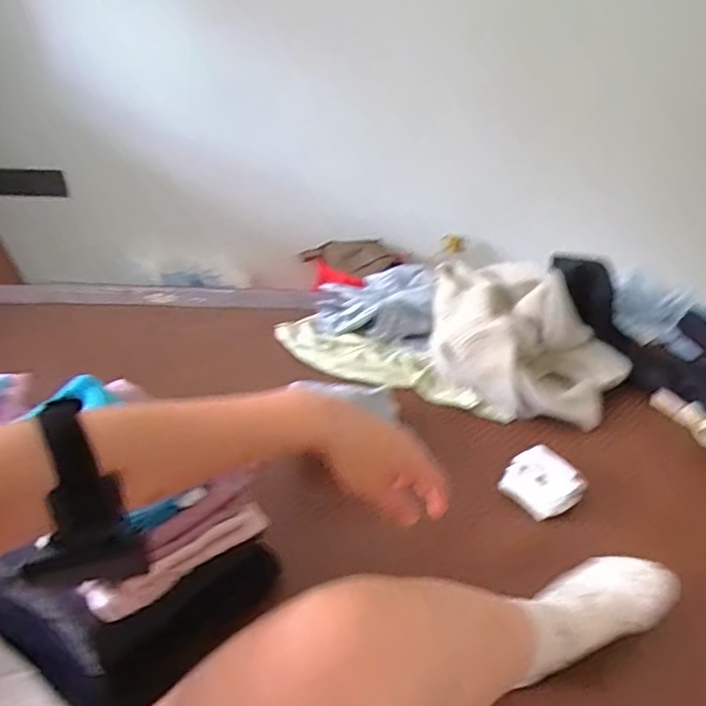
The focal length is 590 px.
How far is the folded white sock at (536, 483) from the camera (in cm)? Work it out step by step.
Edge pixels: (512, 457), (573, 507)
Physical size ≈ 10.7 cm
Size in the image = √((573 - 512)² + (507 - 457)²) = 79 px
Distance = focal length × physical size / size in the image = 590 × 10.7 / 79 = 79.9 cm
